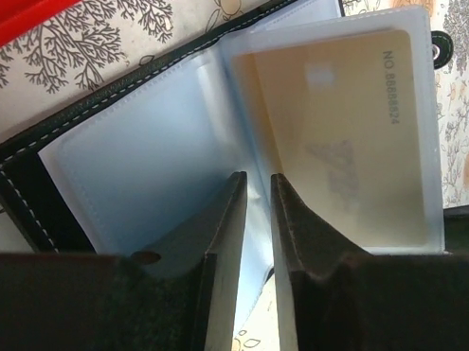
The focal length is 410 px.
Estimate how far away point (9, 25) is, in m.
0.064
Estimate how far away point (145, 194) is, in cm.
12.2
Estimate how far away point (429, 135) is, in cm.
12.6
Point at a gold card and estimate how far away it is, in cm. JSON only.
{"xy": [327, 89], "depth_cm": 13.1}
